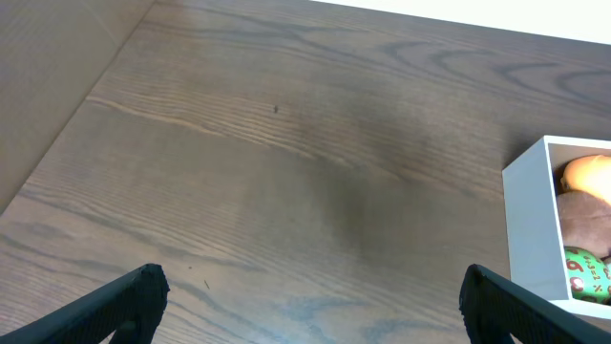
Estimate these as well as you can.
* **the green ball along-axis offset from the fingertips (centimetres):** 17
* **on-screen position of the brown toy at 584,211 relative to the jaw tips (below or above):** above
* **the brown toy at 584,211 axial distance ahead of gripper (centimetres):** 22
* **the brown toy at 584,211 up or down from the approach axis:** down
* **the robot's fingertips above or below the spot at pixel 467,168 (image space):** below
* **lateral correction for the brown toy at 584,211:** right
